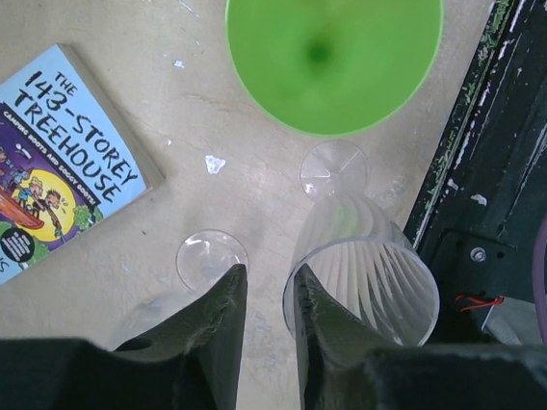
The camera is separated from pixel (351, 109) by 0.181 m.
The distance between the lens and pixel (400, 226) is 0.336 m.
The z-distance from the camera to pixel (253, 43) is 0.175 m.
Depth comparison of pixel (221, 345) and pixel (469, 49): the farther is pixel (469, 49).
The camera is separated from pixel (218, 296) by 0.107 m.
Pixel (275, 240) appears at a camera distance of 0.347 m.
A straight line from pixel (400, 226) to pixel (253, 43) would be 0.225 m long.
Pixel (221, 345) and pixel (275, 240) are 0.259 m apart.
